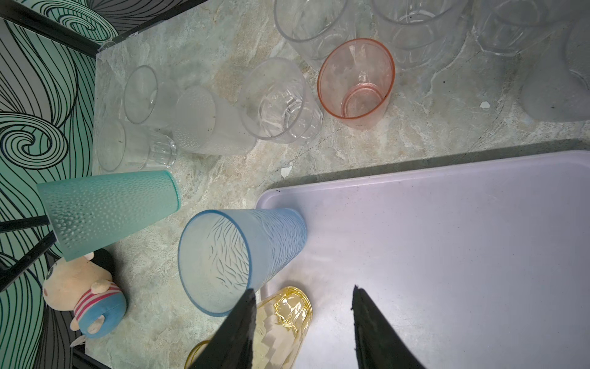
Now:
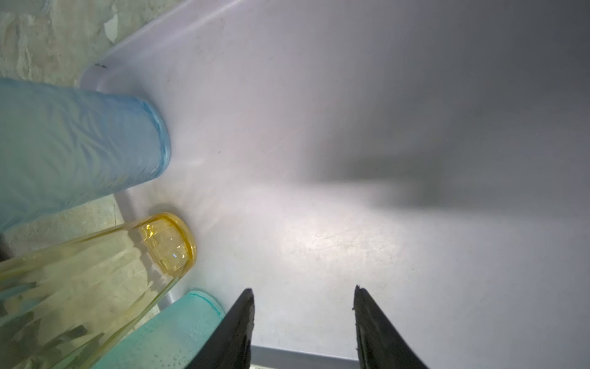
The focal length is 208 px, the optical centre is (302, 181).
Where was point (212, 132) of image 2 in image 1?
[338, 239]
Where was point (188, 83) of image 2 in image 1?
[328, 210]
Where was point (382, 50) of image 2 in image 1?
[446, 223]
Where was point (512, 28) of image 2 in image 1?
[510, 230]
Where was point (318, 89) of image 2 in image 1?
[409, 232]
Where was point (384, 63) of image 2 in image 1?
[446, 229]
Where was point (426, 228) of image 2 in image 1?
[471, 323]
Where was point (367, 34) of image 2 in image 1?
[438, 214]
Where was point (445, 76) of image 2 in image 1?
[479, 243]
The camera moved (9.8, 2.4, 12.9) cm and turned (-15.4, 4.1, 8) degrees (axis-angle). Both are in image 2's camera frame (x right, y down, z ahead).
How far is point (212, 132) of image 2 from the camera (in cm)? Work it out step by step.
Same point in image 1: (338, 239)
Lens distortion: small
Corrected for the turn = (338, 239) rotated by (15.4, -4.1, -8) degrees = (325, 177)
Disparity in x = 325 - 212 = 113 px
Pixels from centre = 325 - 302 = 23 px
Depth = (focal length * move right - pixels from centre * move ahead) / disparity = (208 * 9.8 - 23 * 12.9) / 113 = (2038.4 - 296.7) / 113 = 1741.7 / 113 = 15.4 cm
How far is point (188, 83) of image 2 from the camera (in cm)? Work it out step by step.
Same point in image 1: (328, 210)
Lens distortion: small
Corrected for the turn = (328, 210) rotated by (15.4, -4.1, -8) degrees = (313, 151)
Disparity in x = 313 - 188 = 125 px
Pixels from centre = 313 - 302 = 11 px
Depth = (focal length * move right - pixels from centre * move ahead) / disparity = (208 * 9.8 - 11 * 12.9) / 125 = (2038.4 - 141.9) / 125 = 1896.5 / 125 = 15.2 cm
